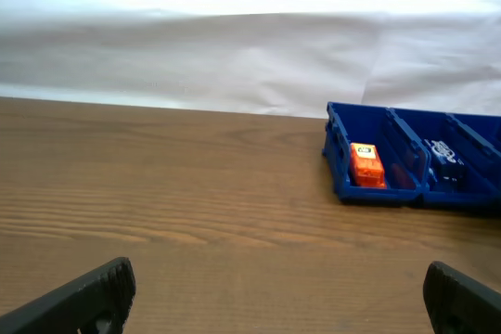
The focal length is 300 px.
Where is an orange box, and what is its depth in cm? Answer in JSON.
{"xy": [366, 167], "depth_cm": 39.3}
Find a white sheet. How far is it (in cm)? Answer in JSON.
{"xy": [245, 56], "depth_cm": 56.2}
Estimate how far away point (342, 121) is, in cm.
48.6
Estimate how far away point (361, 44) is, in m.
0.541
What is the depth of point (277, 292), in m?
0.277
